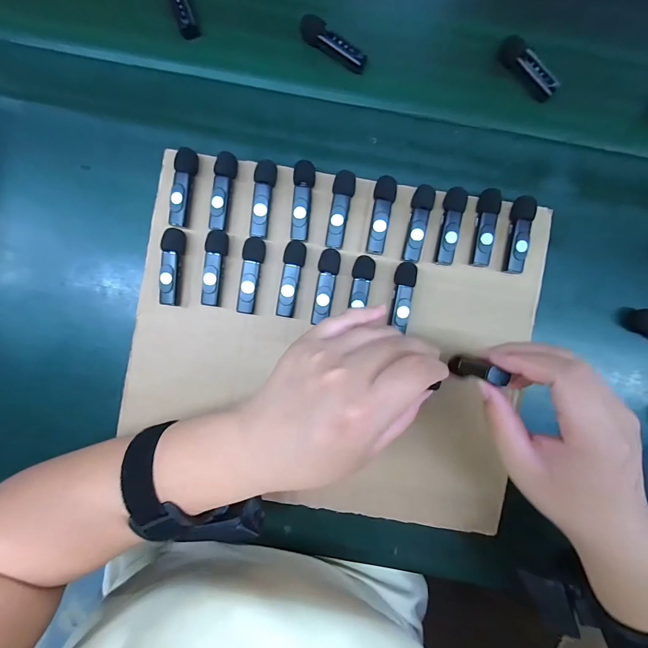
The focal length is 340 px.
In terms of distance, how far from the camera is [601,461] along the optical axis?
175mm

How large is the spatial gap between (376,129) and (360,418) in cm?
26.0

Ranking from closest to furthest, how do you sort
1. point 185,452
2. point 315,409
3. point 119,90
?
point 315,409, point 185,452, point 119,90

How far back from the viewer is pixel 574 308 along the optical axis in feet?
1.01

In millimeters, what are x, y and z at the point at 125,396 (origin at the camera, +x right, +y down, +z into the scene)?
(-178, 65, 304)

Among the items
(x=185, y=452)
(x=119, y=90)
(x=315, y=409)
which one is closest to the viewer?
(x=315, y=409)

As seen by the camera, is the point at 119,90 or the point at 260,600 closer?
the point at 260,600

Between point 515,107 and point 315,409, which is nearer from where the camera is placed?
point 315,409

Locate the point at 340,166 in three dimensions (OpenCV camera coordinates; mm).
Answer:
(15, -147, 315)

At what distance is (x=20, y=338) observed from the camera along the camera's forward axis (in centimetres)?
31.5

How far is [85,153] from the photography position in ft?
1.00

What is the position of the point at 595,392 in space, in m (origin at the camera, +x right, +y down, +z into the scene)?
(0.142, 0.036, 0.177)

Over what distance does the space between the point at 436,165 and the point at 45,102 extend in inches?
14.04

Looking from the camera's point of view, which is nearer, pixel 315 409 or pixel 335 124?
pixel 315 409

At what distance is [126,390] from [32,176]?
21.4 centimetres

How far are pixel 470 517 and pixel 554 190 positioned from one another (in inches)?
11.94

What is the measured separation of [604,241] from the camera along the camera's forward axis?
0.988 ft

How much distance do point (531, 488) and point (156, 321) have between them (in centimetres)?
31.3

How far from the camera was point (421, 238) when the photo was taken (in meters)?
0.29

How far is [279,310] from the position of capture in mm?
294

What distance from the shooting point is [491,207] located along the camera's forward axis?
287mm

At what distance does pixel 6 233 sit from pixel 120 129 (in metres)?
0.14

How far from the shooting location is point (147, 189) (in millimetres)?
303
